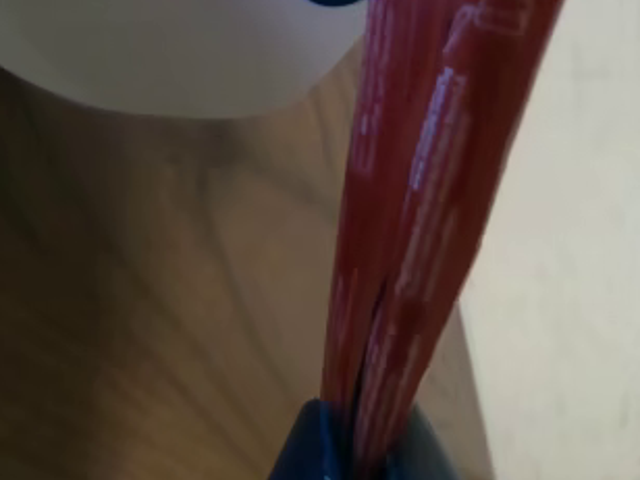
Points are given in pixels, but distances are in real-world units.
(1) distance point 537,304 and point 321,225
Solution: About 0.187 metres
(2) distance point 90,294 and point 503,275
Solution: About 0.269 metres
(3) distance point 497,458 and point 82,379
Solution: About 0.558 metres
